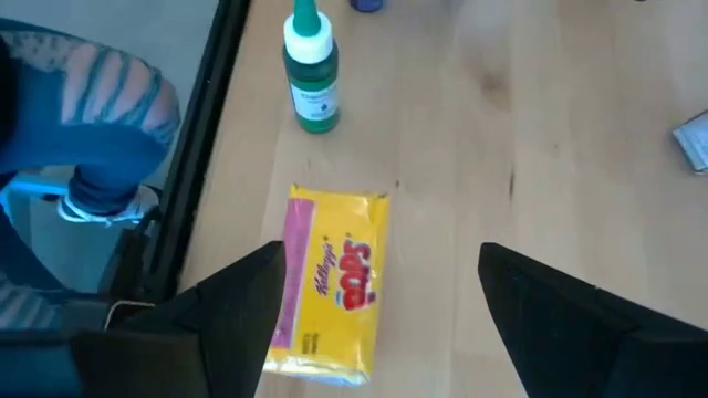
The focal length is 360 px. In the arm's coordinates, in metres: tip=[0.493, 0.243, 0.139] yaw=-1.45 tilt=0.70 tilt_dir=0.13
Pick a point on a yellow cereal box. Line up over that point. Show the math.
Yellow cereal box: at (323, 343)
Where the gripper would land: (381, 269)
Offset right in the image ~ -0.020 m
Offset up in the image ~ -0.026 m
Image right, in the arm's axes = (cos(yaw), sin(yaw)) = (cos(-1.45), sin(-1.45)) = (0.121, -0.993)
Image up, in the arm's axes = (-sin(yaw), cos(yaw)) = (0.993, 0.121)
Move = offset right * image right + offset up * image up = -0.020 * (0.121, -0.993) + (-0.026) * (0.993, 0.121) = (-0.028, 0.017) m
Goal = tip + move = (0.493, 0.243) + (-0.028, 0.017) = (0.465, 0.260) m
Length of the move = sqrt((-0.028)**2 + 0.017**2) = 0.033 m
Lined up already (within 0.02 m)? 0.033 >= 0.02, so no
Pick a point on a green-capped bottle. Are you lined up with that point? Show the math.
Green-capped bottle: at (311, 53)
Where the gripper would land: (381, 269)
Offset right in the image ~ -0.034 m
Offset up in the image ~ 0.125 m
Image right, in the arm's axes = (cos(yaw), sin(yaw)) = (cos(-1.45), sin(-1.45)) = (0.121, -0.993)
Image up, in the arm's axes = (-sin(yaw), cos(yaw)) = (0.993, 0.121)
Move = offset right * image right + offset up * image up = -0.034 * (0.121, -0.993) + 0.125 * (0.993, 0.121) = (0.120, 0.049) m
Goal = tip + move = (0.493, 0.243) + (0.120, 0.049) = (0.613, 0.292) m
Length of the move = sqrt(0.120**2 + 0.049**2) = 0.130 m
Lined up (within 0.02 m)? 0.130 >= 0.02, so no
